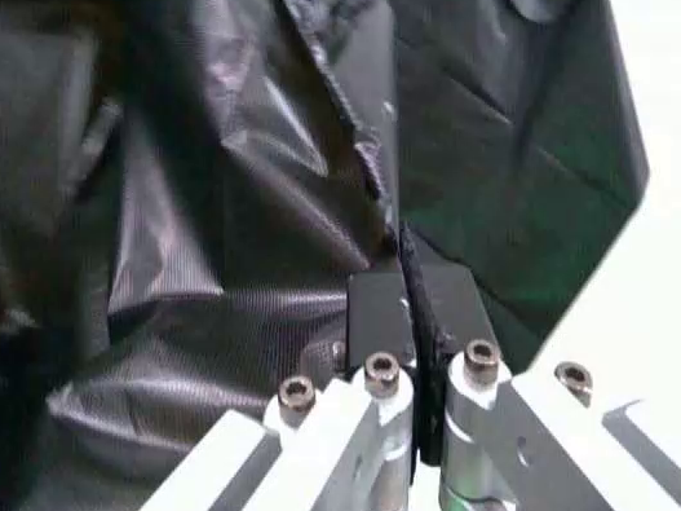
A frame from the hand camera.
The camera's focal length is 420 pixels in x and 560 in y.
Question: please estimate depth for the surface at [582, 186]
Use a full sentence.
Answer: The range from the camera to the surface at [582, 186] is 0.35 meters.

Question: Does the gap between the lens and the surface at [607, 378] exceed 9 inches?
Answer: yes

